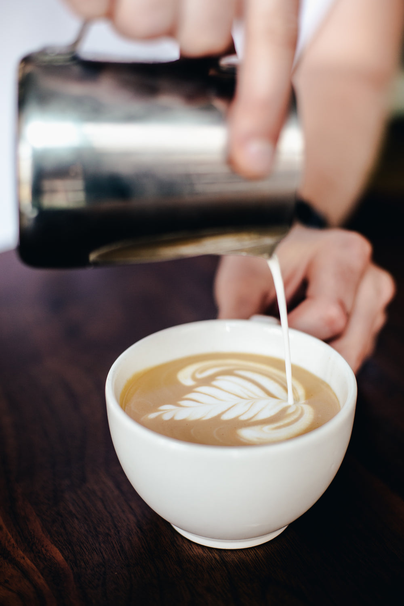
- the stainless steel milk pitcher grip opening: 87 millimetres
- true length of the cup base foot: 48 millimetres
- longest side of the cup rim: 108 millimetres
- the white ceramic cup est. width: 101 millimetres
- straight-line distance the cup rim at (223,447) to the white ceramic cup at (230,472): 12 millimetres
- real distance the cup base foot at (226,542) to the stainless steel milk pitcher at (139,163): 171 millimetres
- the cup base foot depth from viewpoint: 321 millimetres
